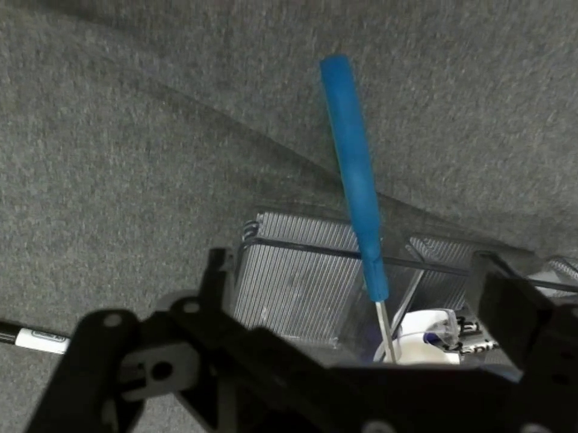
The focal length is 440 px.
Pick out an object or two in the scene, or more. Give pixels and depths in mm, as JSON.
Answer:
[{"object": "blue screwdriver", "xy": [356, 162], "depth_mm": 189}]

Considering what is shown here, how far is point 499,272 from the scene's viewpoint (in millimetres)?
144

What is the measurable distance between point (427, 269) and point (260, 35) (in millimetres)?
193

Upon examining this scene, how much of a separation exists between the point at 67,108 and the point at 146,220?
0.081 m

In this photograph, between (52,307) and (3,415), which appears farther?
(3,415)

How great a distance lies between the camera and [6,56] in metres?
0.225

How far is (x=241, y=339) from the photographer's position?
0.310 feet

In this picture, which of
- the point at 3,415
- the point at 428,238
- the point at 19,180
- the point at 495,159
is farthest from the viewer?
the point at 3,415

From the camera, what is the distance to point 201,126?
0.834 ft

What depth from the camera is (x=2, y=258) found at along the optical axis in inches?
11.26

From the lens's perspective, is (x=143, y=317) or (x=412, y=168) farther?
(x=143, y=317)

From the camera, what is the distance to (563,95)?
0.268 m

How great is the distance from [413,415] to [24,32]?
0.246 m

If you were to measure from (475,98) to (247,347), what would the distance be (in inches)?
9.02

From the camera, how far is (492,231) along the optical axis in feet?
1.026

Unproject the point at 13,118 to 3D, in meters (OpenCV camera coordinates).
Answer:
(-0.153, -0.055, 0.241)

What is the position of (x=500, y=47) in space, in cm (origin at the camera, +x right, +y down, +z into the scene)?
(11.7, -9.4, 24.9)

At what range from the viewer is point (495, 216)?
0.307 m
